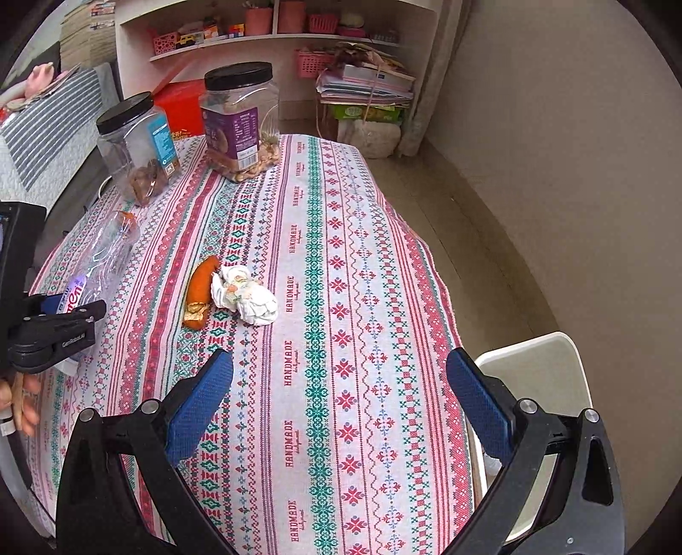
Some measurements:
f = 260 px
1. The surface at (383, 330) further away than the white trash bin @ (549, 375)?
No.
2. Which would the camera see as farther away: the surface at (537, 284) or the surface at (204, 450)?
surface at (537, 284)
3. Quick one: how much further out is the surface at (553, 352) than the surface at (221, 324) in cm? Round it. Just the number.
5
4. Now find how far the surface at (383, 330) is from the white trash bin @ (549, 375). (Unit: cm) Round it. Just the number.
30
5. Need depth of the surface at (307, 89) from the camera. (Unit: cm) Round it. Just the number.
97
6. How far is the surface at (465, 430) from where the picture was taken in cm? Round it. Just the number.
20
